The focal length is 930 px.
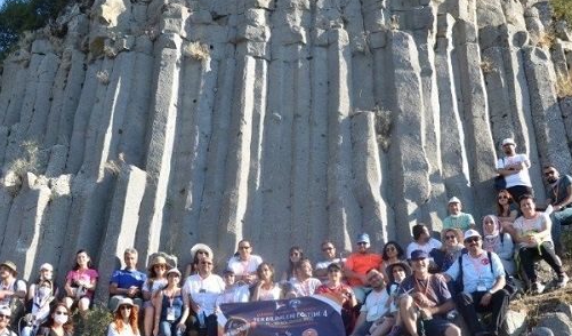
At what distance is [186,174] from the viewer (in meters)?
17.7

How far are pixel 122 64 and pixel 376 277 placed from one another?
9.07m

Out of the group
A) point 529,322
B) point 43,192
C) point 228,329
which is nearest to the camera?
point 529,322

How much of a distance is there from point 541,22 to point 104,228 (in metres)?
11.0

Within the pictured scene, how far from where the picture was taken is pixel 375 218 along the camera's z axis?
16239 millimetres

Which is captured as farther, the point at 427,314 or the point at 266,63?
the point at 266,63

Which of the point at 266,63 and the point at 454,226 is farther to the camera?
the point at 266,63

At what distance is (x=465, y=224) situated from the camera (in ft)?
49.5

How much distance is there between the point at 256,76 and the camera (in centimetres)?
1891

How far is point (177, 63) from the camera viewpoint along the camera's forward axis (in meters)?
19.2

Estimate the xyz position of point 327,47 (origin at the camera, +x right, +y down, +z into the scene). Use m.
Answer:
(0.84, -2.46, 19.21)

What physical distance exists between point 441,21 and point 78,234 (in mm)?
8513

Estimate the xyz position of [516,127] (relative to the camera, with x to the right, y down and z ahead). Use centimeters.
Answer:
(439, -77, 1788)

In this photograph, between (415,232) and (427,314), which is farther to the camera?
(415,232)

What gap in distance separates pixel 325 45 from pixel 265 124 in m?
2.26

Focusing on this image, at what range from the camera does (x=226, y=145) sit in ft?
59.3

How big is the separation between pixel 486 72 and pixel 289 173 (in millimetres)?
4590

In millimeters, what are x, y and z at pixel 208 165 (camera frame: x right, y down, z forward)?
(-1485, -54, 17843)

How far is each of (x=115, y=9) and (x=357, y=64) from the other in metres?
5.73

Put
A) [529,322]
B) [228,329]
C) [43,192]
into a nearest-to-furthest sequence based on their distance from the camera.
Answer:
[529,322] < [228,329] < [43,192]

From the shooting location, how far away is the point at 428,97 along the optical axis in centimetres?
1807

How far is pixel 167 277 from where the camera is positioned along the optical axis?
47.2 ft

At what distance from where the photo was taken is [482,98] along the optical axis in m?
18.2
